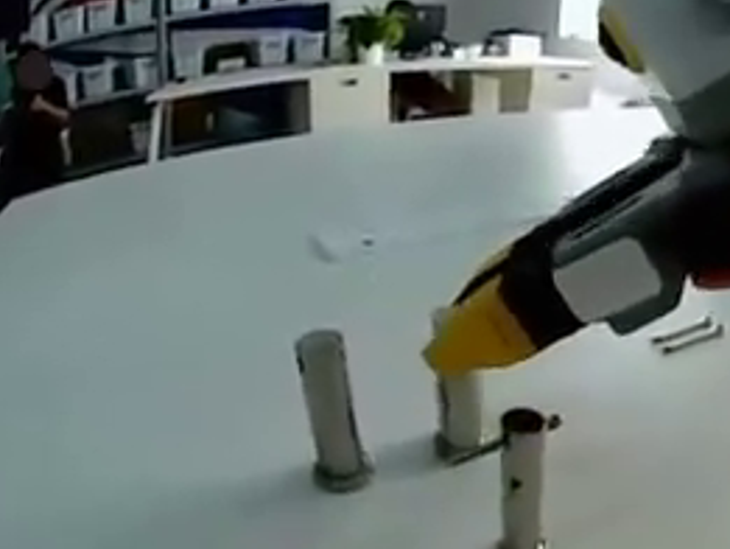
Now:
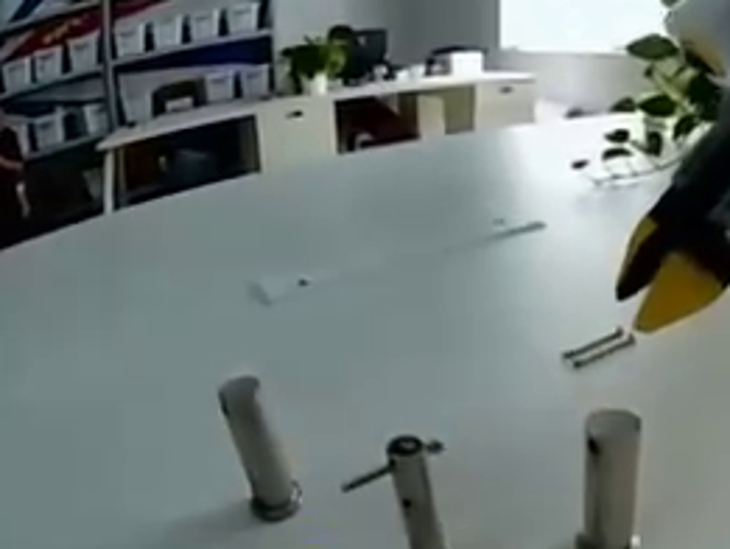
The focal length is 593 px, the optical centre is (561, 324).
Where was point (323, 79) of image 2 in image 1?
[379, 50]
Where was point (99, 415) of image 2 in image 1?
[140, 362]
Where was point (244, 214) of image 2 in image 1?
[294, 174]
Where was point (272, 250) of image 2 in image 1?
[333, 208]
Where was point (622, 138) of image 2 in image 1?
hidden
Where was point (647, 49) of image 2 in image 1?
hidden
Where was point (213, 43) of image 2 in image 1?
[270, 6]
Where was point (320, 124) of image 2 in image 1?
[374, 94]
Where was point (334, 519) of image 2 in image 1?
[405, 494]
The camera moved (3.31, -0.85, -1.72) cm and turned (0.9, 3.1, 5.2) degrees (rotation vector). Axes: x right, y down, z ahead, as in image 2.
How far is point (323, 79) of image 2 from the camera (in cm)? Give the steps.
Match in image 1: (379, 50)
Lens distortion: too large to triangulate
Depth by eye ≈ 307.4 cm
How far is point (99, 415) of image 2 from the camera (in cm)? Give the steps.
Match in image 1: (140, 362)
Lens distortion: too large to triangulate
Depth by eye ≈ 29.4 cm
